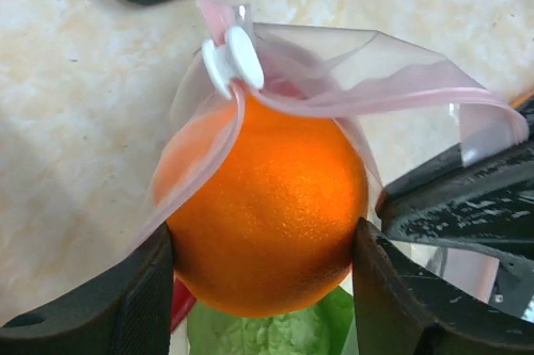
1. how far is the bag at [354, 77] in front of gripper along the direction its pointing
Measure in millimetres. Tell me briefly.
About 22 mm along the axis.
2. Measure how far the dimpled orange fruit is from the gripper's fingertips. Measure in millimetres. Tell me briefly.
Approximately 23 mm.
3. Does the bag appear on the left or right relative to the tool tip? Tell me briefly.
My answer: right.
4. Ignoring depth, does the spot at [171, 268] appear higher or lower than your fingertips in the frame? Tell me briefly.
The spot at [171, 268] is lower in the frame.
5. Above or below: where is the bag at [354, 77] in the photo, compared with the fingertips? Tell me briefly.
In the photo, the bag at [354, 77] is above the fingertips.
